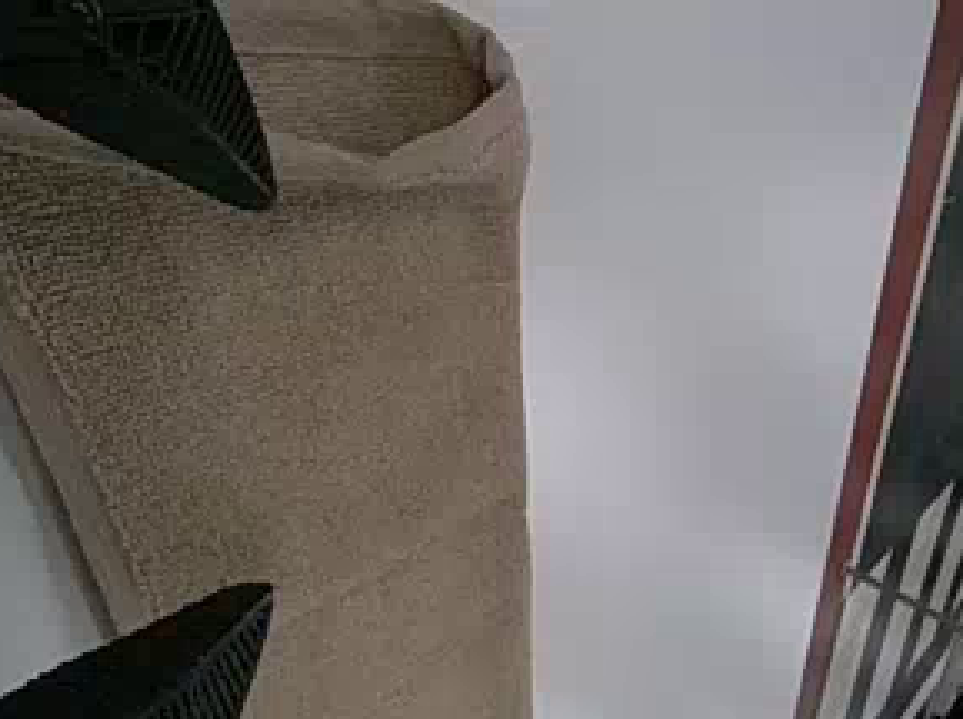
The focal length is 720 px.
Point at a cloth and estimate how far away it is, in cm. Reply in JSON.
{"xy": [254, 357], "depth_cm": 22.1}
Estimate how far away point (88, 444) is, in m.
0.195
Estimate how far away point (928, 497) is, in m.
4.331
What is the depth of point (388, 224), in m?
0.238
